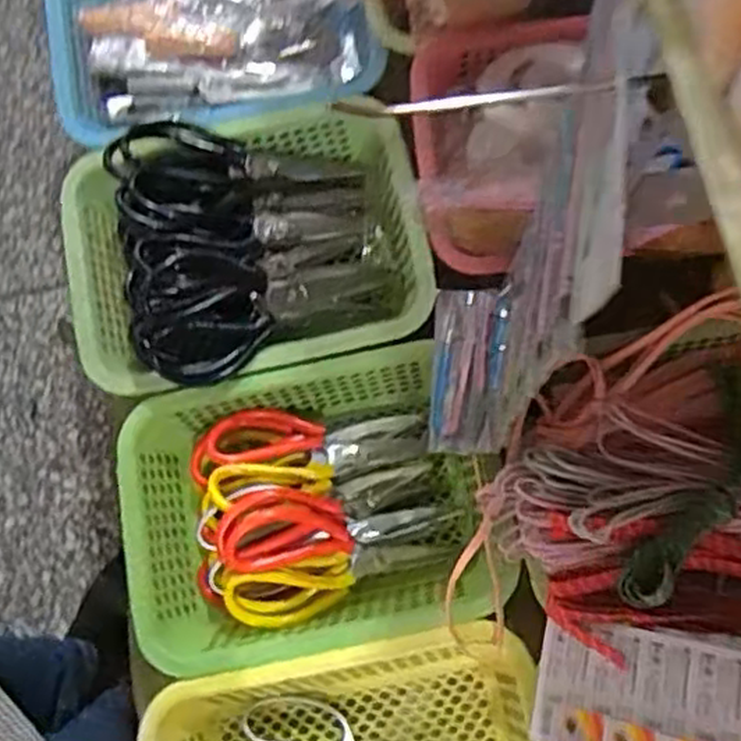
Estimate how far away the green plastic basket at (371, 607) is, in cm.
66.6
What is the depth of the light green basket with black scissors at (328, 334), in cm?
69.1
